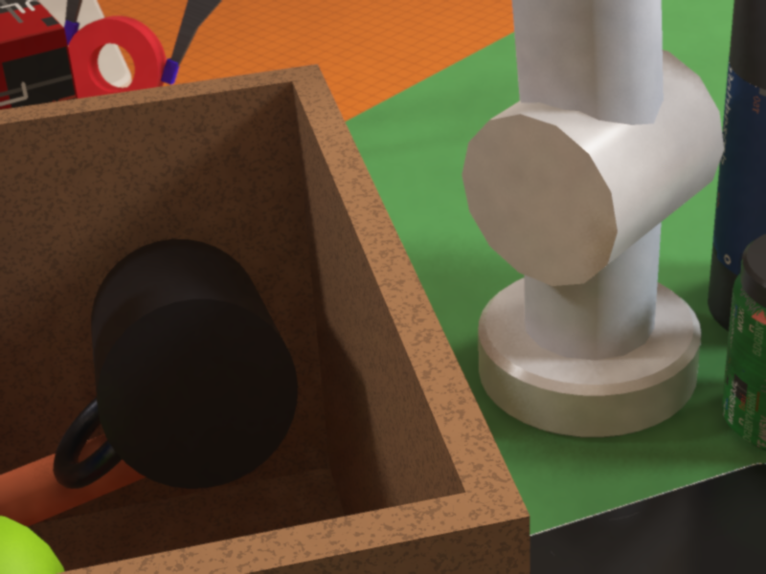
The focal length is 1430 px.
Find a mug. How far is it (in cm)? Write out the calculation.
Location: (181, 372)
Edges: (93, 354), (296, 405)
Apparent size = √((296 − 93)² + (405 − 354)²) = 209 px
Physical size ≈ 8.2 cm
Depth = focal length × physical size / apparent size = 1430 × 8.2 / 209 = 56.1 cm
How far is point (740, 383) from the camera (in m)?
0.714
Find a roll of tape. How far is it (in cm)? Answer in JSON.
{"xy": [124, 36], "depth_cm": 93.5}
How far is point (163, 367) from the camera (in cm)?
53.6
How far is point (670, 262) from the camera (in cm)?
87.8
